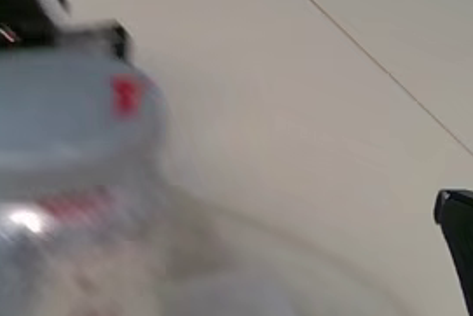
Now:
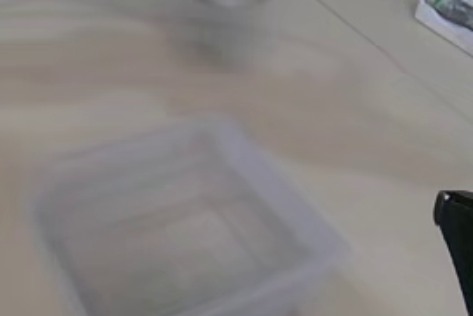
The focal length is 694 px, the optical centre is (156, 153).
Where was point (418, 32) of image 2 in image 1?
out of view
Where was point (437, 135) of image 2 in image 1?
out of view
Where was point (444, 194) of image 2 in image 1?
on the gripper
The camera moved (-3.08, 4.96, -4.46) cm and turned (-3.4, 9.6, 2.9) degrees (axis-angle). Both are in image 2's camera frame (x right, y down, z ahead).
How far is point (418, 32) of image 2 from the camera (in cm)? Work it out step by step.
Same point in image 1: out of view, so can't triangulate
Depth by eye ≈ 53.0 cm
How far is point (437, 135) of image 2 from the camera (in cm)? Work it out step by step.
Same point in image 1: out of view, so can't triangulate
Depth by eye ≈ 42.7 cm
